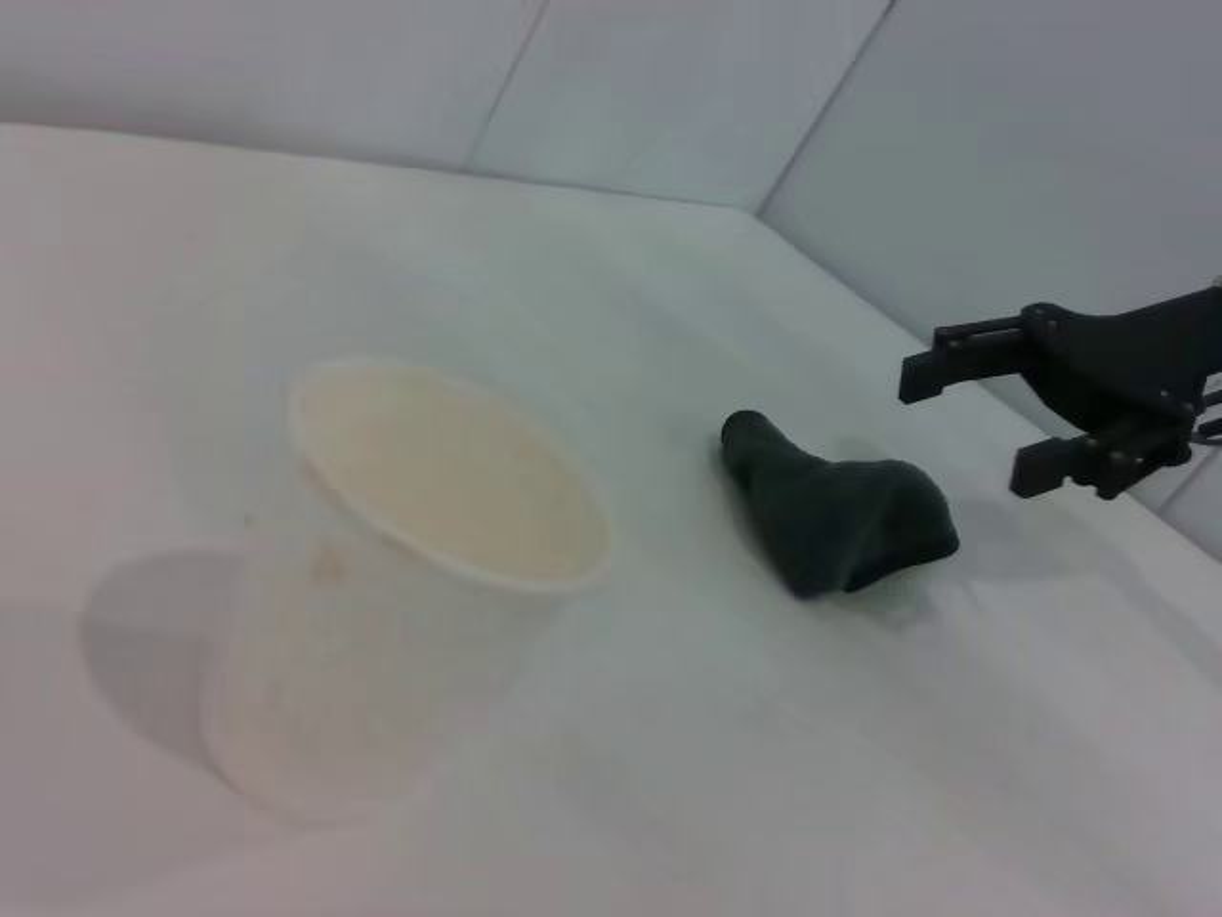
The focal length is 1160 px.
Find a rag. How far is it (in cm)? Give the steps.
Location: (841, 512)
Endpoints: (747, 520), (902, 461)
Size in the image = sqrt((902 - 747)^2 + (520 - 461)^2) = 166 px
Physical size ≈ 6.9 cm
Depth = focal length * physical size / size in the image = 1160 * 6.9 / 166 = 48.2 cm
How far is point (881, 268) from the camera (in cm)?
92.5
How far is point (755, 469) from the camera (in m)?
0.492
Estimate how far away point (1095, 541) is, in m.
0.719
